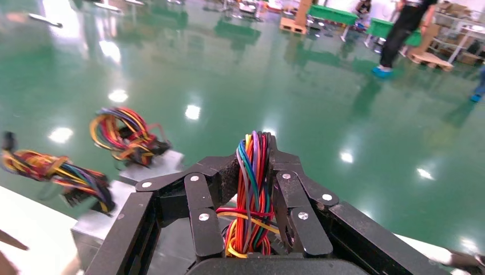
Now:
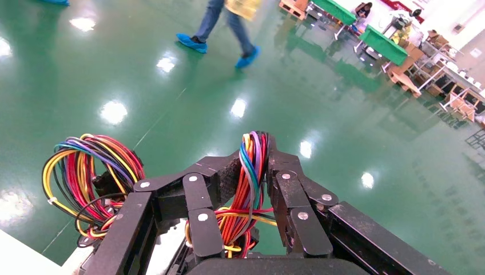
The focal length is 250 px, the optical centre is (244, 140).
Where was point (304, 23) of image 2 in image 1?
[309, 36]
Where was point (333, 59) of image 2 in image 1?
[347, 60]
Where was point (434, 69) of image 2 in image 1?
[459, 37]
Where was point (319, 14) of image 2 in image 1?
[321, 24]
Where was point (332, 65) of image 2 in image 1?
[348, 66]
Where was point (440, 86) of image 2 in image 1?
[474, 52]
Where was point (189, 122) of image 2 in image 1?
[220, 147]
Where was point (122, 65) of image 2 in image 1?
[156, 116]
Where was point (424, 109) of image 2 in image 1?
[464, 81]
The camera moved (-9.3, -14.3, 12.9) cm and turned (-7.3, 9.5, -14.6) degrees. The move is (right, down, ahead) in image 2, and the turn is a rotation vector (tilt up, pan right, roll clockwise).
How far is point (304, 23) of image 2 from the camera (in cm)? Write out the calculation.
Match in image 1: (309, 36)
Lens distortion: small
Without the rotation = (309, 36) rotated by (7.3, -9.5, 14.6) degrees = (297, 17)
Shift in x = 297 - 304 = -7 px, too small to triangulate
Estimated depth ≈ 440.9 cm
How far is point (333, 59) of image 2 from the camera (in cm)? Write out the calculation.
Match in image 1: (347, 60)
Lens distortion: small
Without the rotation = (347, 60) rotated by (7.3, -9.5, 14.6) degrees = (325, 53)
Shift in x = 325 - 333 = -8 px, too small to triangulate
Estimated depth ≈ 387.3 cm
